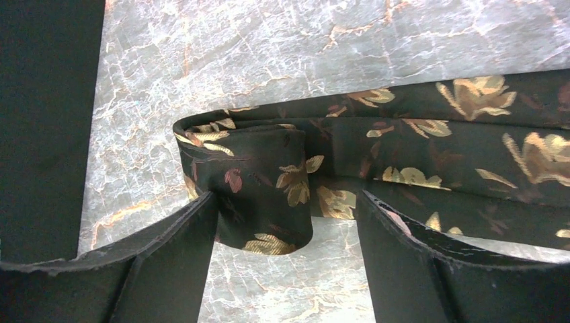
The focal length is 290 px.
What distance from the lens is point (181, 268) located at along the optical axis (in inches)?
3.84

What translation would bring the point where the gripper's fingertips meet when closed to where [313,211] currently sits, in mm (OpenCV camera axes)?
(16, 11, 25)

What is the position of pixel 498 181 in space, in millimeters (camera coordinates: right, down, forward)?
(92, 8, 127)

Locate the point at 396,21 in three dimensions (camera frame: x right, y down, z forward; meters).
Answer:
(0.055, -0.072, 0.149)

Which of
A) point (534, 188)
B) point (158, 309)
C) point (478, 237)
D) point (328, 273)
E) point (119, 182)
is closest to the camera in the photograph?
point (158, 309)

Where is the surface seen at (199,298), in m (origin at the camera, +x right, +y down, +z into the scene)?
(-0.037, 0.055, 0.117)

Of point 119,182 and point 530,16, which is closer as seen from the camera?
point 530,16

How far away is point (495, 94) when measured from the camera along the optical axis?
0.130 meters

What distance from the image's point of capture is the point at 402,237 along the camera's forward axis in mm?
88

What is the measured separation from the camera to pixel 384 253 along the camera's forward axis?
10.4 cm

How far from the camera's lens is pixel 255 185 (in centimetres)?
13.1

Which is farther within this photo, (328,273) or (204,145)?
(328,273)

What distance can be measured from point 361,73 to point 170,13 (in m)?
0.147

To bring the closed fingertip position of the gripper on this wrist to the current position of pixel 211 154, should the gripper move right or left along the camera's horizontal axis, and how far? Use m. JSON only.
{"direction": "left", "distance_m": 0.034}

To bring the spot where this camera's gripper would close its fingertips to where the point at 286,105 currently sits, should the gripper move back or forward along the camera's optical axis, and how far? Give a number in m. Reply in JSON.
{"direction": "forward", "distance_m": 0.026}

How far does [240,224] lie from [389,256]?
0.070 m

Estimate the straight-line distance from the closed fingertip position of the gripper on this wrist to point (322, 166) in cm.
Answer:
3.0

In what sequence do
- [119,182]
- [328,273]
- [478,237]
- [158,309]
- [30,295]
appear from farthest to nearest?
1. [119,182]
2. [328,273]
3. [478,237]
4. [158,309]
5. [30,295]

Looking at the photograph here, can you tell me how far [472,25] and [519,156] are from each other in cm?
6.5

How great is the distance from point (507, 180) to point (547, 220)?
0.083ft

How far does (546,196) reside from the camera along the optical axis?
0.120 m

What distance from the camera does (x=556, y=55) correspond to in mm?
125

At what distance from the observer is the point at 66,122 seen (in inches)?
9.33

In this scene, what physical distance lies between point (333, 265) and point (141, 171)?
0.169 m

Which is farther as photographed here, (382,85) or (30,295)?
(382,85)

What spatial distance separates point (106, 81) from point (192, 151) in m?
0.162

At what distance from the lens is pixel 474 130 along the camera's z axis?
13.1 cm
